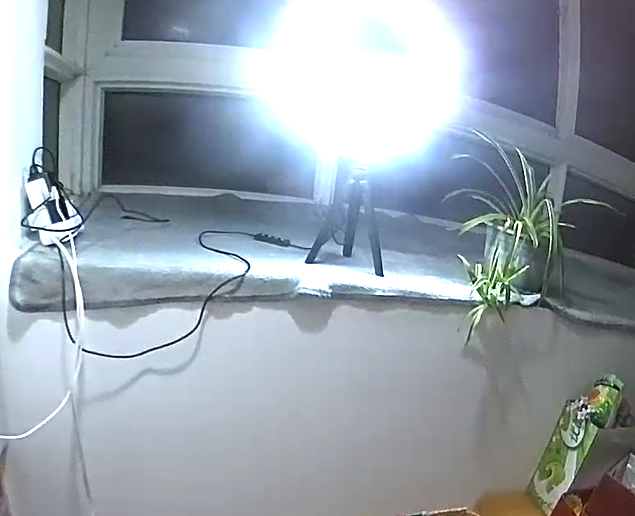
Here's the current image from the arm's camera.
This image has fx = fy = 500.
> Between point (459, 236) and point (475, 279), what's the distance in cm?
65.7 centimeters.
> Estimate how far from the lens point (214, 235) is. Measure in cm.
92.0 centimeters.
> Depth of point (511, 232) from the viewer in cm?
84.6 centimeters.
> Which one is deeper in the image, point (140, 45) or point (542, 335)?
Point (140, 45).
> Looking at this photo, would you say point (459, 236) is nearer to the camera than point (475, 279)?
No.
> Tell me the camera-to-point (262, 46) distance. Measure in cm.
139.0 centimeters.
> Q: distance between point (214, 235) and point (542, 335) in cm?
65.7 centimeters.
